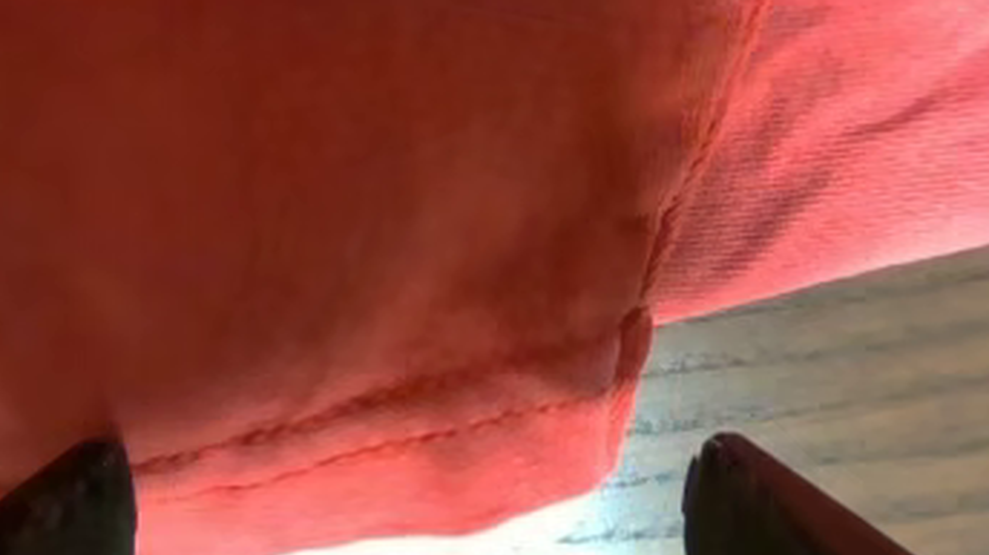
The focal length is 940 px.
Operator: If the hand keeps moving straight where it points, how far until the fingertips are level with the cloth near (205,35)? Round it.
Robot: 3 centimeters.
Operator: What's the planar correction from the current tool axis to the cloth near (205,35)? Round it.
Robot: Go 2 centimeters to the left and 4 centimeters up.
